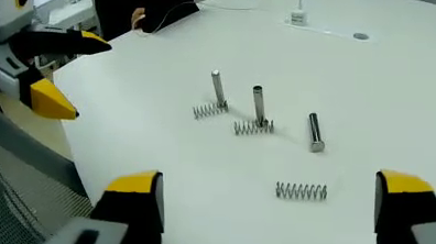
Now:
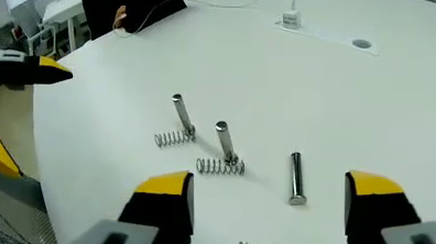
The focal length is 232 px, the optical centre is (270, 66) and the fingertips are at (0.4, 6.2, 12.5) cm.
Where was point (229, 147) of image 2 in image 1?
[261, 111]
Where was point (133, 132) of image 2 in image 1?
[170, 108]
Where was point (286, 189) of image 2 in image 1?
[308, 141]
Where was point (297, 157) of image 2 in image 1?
[314, 117]
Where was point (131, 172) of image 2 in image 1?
[173, 139]
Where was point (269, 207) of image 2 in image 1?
[295, 155]
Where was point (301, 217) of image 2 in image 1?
[322, 161]
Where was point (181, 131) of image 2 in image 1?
[214, 104]
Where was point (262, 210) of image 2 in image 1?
[291, 157]
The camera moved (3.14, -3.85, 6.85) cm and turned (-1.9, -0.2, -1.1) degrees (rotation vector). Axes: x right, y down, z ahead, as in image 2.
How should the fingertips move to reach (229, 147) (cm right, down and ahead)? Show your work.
Same point in image 1: (261, 111)
Lens distortion: too large to triangulate
Estimated depth ≈ 22.5 cm
Right of the camera ≈ -4.2 cm
Down from the camera ≈ 8.4 cm
From the fingertips = (right, down, depth) − fingertips = (-4.2, 8.4, 22.5) − (0.4, 6.2, 12.5) = (-4.6, 2.2, 10.0) cm
Between the fingers? no
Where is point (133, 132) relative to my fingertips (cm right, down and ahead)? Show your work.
Same point in image 1: (170, 108)
Lens distortion: too large to triangulate
Estimated depth ≈ 27.5 cm
Right of the camera ≈ -19.2 cm
Down from the camera ≈ 9.3 cm
From the fingertips = (right, down, depth) − fingertips = (-19.2, 9.3, 27.5) − (0.4, 6.2, 12.5) = (-19.6, 3.1, 15.0) cm
Between the fingers? no
